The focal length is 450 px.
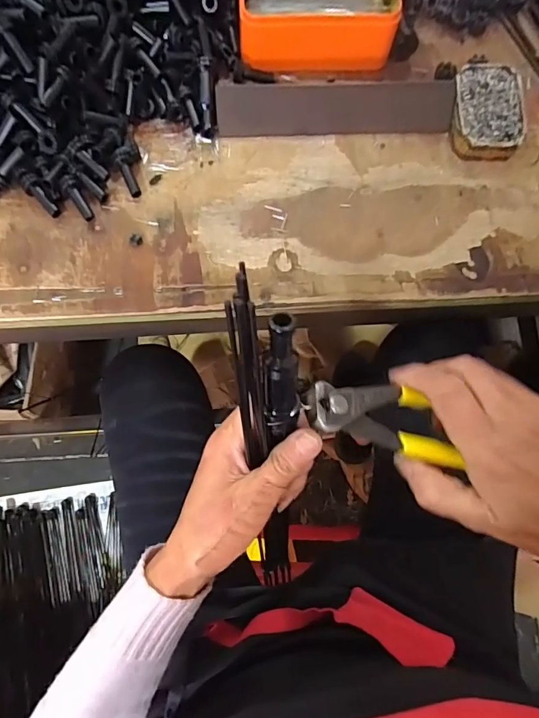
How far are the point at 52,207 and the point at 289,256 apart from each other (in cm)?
21.3

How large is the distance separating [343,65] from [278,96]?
0.220 ft

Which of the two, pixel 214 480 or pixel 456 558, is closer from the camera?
pixel 214 480

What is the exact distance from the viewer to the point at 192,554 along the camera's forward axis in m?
0.26

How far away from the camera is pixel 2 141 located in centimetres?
41.2

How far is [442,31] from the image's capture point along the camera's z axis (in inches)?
19.65

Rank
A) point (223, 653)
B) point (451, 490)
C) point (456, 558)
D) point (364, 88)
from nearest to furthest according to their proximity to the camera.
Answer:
point (451, 490), point (223, 653), point (456, 558), point (364, 88)

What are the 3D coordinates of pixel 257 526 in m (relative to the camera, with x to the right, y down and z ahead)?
(-0.007, 0.101, 0.255)

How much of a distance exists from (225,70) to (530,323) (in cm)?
83.3

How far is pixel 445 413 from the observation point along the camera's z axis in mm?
256

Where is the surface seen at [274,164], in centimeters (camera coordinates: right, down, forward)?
(0.4, -17.6, 44.5)

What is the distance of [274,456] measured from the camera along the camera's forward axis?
258 mm

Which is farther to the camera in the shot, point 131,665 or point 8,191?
point 8,191

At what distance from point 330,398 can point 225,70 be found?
0.37m

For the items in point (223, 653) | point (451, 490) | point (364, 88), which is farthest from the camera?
point (364, 88)

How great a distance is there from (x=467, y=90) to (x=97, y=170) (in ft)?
1.13

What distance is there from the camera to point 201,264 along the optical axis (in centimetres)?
40.9

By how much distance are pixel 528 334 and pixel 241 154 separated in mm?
821

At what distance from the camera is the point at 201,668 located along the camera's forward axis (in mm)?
381

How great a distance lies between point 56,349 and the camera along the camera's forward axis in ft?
3.08

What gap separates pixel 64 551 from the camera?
38.48 inches

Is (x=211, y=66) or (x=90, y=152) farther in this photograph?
(x=211, y=66)

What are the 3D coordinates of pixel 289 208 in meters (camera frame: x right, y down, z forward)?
(0.018, -0.133, 0.432)
